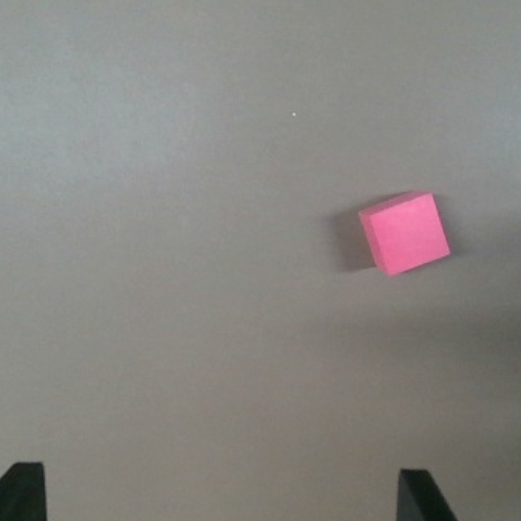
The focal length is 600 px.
Where should a highlight box go to cover the pink cube at pixel (404,229), left or right?
[a] left
[b] right
b
If I flick the pink cube at pixel (404,229) sideways toward whichever left-or-right border of the image is closest, does it go right or left?
[a] left
[b] right
b
